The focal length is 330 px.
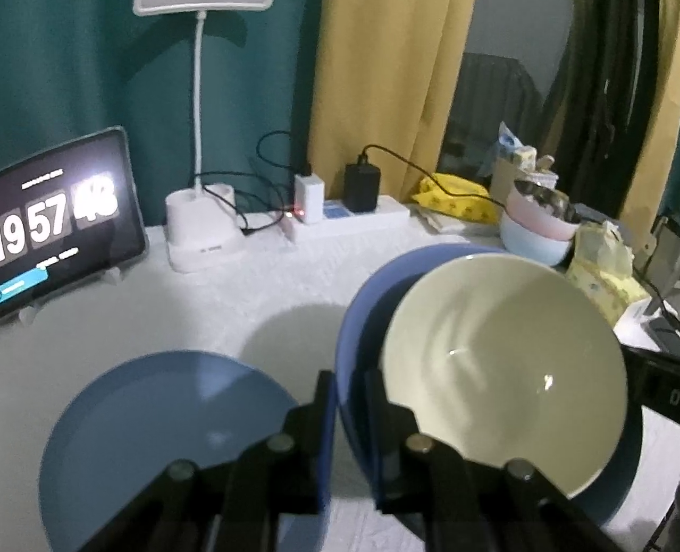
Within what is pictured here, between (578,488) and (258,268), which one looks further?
(258,268)

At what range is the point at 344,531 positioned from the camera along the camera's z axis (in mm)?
159

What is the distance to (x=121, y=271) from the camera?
0.349 meters

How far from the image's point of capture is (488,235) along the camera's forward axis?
50.3cm

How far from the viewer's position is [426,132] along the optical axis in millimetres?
478

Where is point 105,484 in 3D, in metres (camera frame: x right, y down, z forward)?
(-0.158, 0.133, 0.140)

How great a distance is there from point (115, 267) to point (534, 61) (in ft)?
4.411

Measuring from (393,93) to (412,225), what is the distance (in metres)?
0.210

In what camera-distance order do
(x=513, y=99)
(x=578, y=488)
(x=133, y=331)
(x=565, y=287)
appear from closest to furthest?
(x=578, y=488) < (x=565, y=287) < (x=133, y=331) < (x=513, y=99)

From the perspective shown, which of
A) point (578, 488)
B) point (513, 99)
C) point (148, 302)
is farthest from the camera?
point (513, 99)

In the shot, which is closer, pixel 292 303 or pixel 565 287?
pixel 565 287

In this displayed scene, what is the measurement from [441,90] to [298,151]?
24.2 cm

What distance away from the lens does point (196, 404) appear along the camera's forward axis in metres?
0.209

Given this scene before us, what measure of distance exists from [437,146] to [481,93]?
1.764 ft

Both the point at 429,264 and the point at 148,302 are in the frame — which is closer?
the point at 429,264

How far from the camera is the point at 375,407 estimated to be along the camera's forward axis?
0.094m

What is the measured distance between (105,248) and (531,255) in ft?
1.858

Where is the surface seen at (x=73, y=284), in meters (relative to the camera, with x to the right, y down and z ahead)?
(-0.326, 0.003, 0.300)

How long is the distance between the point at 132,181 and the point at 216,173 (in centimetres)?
11.4

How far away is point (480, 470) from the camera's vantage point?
0.065 m

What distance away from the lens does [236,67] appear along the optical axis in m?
0.347

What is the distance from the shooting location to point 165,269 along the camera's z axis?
14.30 inches

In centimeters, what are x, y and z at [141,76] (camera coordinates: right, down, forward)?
(-25.2, -25.8, 30.0)
